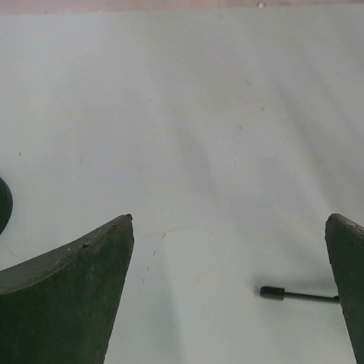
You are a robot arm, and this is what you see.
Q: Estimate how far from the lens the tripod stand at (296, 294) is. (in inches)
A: ~10.9 inches
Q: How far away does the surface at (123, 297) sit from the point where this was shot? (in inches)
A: ~11.4 inches
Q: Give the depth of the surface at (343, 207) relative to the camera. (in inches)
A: ~13.2 inches
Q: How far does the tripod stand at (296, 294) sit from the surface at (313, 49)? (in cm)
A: ~39.6 centimeters
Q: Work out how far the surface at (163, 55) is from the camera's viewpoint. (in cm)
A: ~47.6 centimeters
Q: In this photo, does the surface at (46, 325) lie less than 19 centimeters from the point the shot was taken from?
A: yes
